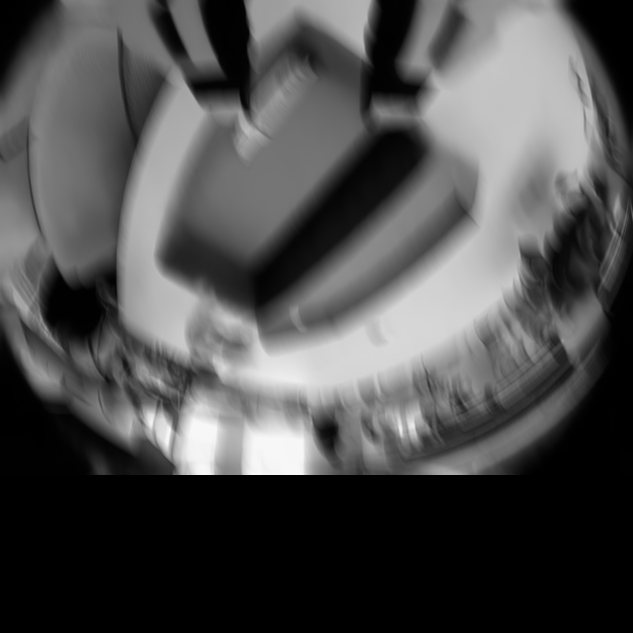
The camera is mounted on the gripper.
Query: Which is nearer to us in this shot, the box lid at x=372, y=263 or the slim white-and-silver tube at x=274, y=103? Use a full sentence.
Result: Depth-wise, of the box lid at x=372, y=263 and the slim white-and-silver tube at x=274, y=103, the nearer is the slim white-and-silver tube.
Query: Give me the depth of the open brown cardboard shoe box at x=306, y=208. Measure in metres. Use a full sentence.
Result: The distance from the camera to the open brown cardboard shoe box at x=306, y=208 comes out to 0.266m.
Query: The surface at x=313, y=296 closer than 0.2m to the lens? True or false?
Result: False
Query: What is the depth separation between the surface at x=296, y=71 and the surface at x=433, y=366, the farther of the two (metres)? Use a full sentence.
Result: With the surface at x=296, y=71 set to zero depth, the surface at x=433, y=366 sits at 1.681m.
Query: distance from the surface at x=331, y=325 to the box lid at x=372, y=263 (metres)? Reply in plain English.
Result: Straight-line distance, the surface at x=331, y=325 to the box lid at x=372, y=263: 0.162m.
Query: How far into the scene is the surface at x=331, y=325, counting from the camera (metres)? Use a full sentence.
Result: The surface at x=331, y=325 appears at a camera distance of 0.335m.
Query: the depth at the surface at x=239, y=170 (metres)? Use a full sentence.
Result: The distance from the camera to the surface at x=239, y=170 is 0.237m.
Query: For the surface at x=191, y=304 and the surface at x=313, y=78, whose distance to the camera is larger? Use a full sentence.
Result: Between the surface at x=191, y=304 and the surface at x=313, y=78, the more distant from the lens is the surface at x=191, y=304.
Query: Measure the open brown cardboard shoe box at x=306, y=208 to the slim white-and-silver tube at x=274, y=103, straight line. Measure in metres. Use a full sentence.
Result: A string stretched from the open brown cardboard shoe box at x=306, y=208 to the slim white-and-silver tube at x=274, y=103 would measure 0.135m.
